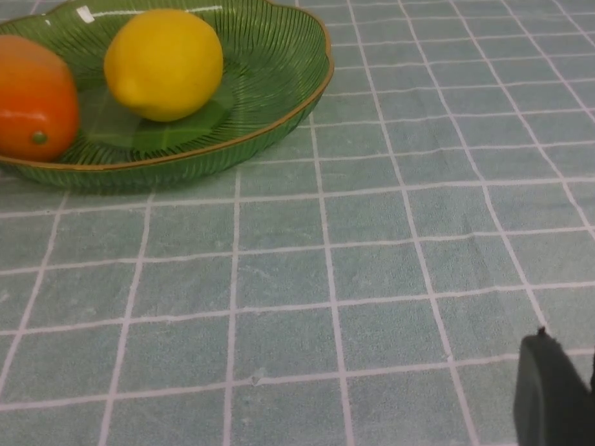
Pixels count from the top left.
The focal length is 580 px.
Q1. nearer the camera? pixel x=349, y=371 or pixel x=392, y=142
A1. pixel x=349, y=371

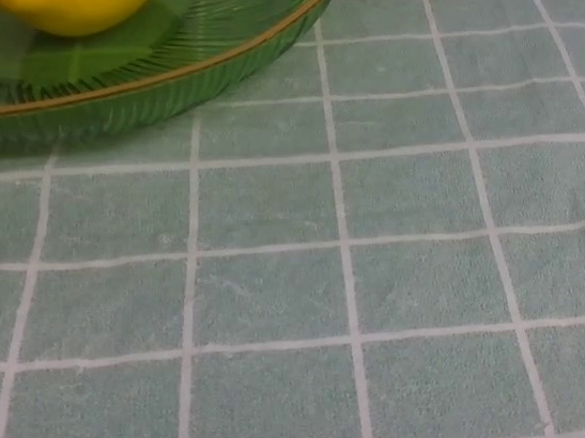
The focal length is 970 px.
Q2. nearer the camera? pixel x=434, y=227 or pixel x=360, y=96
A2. pixel x=434, y=227

